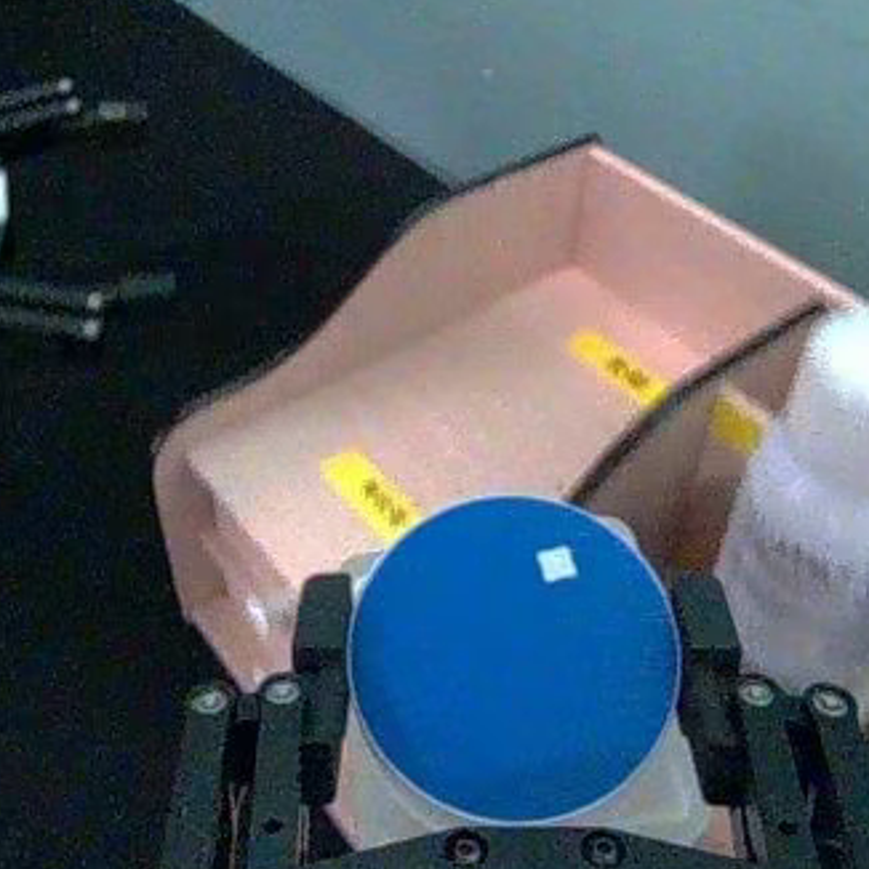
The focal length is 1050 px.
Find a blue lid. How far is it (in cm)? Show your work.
Location: (510, 659)
Edge pixels: (350, 659), (678, 659)
Apparent span = 678 − 350 = 328 px
Real span ≈ 4.7 cm
Depth = focal length × real span ÷ apparent span = 1050 × 4.7 ÷ 328 = 15.0 cm
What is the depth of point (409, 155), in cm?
65.4
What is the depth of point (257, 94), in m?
0.703
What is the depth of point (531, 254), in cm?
40.0
